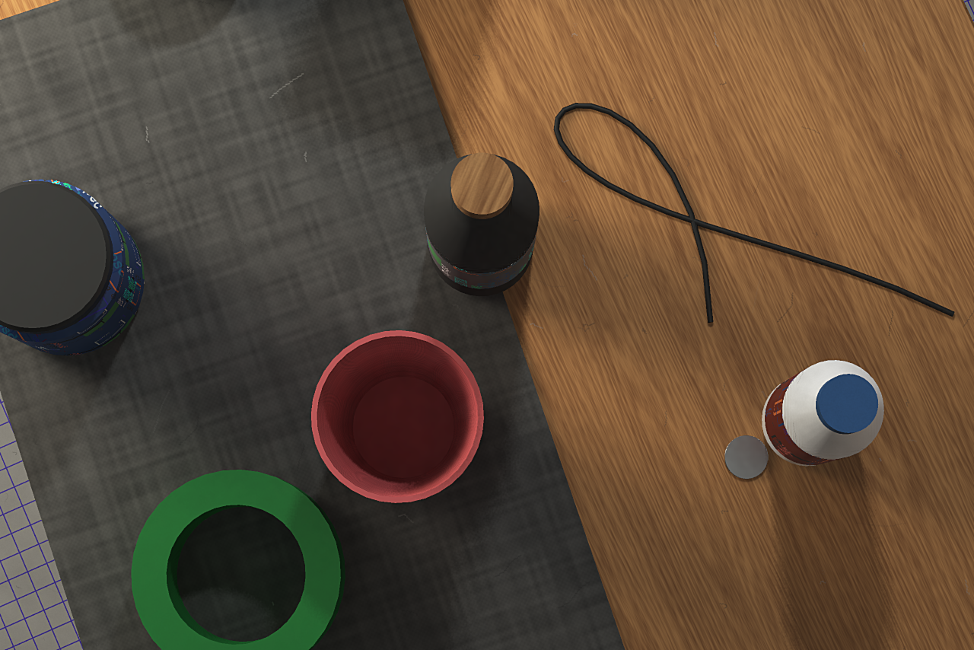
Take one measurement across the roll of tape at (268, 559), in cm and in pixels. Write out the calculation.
Real size ≈ 11.5 cm
Edges: (132, 559), (344, 559)
Size in pixels = 344 − 132 = 212 px
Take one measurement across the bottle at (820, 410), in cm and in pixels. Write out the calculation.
Real size ≈ 5.0 cm
Edges: (801, 371), (844, 457)
Size in pixels = √((844 − 801)² + (457 − 371)²) = 96 px
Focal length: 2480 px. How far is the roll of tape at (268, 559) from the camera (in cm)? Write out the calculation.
Depth = focal length × real size ÷ size in pixels = 2480 × 11.5 ÷ 212 = 134.5 cm
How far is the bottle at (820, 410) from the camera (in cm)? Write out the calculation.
Depth = focal length × real size ÷ size in pixels = 2480 × 5.0 ÷ 96 = 129.2 cm
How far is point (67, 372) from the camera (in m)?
1.414
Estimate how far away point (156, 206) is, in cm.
142.3
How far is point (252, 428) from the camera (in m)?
1.411
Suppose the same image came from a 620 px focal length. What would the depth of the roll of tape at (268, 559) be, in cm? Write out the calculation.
Depth = focal length × real size ÷ size in pixels = 620 × 11.5 ÷ 212 = 33.6 cm
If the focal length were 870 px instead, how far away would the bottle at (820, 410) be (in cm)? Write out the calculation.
Depth = focal length × real size ÷ size in pixels = 870 × 5.0 ÷ 96 = 45.3 cm
